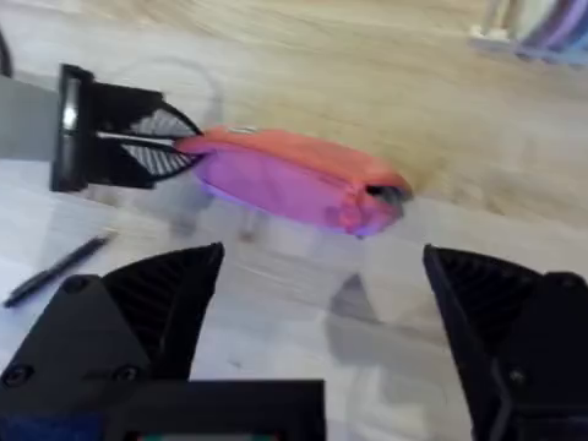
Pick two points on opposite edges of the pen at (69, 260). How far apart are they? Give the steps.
Real size ≈ 14.3 cm
Opposite edges: (4, 305), (111, 232)
Size in pixels = √((111 - 4)² + (305 - 232)²) = 130 px
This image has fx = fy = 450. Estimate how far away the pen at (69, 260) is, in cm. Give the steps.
Depth = focal length · real size / size in pixels = 450 · 14.3 / 130 = 49.5 cm
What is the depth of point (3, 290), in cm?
51.4
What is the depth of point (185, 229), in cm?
49.1
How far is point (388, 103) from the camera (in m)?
0.480
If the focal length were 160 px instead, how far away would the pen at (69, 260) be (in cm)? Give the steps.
Depth = focal length · real size / size in pixels = 160 · 14.3 / 130 = 17.6 cm
